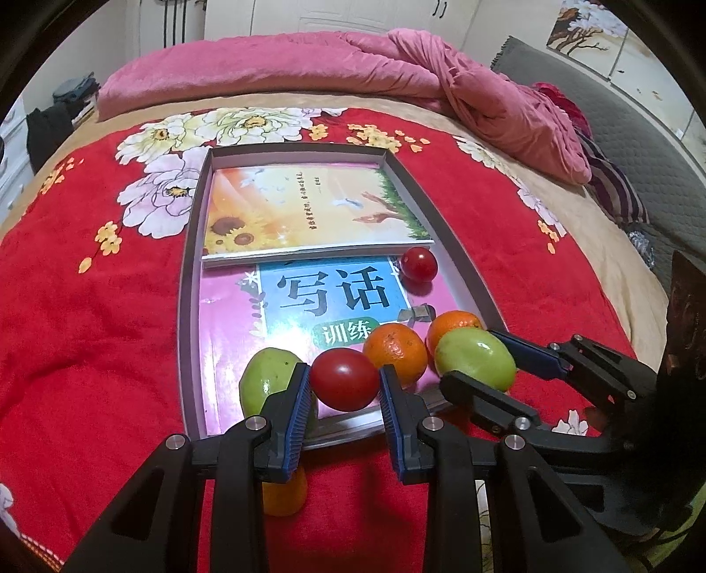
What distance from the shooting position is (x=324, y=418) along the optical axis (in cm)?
15.8

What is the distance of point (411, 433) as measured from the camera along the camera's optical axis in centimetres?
7.6

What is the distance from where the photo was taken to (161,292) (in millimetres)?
176

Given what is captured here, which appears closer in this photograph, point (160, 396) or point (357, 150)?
point (160, 396)

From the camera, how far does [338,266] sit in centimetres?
22.3

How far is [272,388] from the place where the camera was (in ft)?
0.413

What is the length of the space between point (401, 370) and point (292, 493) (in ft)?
0.310

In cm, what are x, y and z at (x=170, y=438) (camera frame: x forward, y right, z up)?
(6.4, -5.6, -4.3)

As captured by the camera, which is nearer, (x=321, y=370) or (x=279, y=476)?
(x=279, y=476)

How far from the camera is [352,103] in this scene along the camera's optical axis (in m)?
0.490

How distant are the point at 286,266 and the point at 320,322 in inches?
2.20

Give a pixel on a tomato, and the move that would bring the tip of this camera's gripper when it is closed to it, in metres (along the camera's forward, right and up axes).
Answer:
(345, 378), offset (-0.023, -0.001, 0.004)

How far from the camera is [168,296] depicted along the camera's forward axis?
176mm

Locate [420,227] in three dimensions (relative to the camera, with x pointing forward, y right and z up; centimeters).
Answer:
(25.7, 7.2, 7.4)

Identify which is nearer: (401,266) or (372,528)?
(372,528)

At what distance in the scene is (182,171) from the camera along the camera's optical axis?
0.822 feet

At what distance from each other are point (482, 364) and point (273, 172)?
0.894ft

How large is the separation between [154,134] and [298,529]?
0.491m
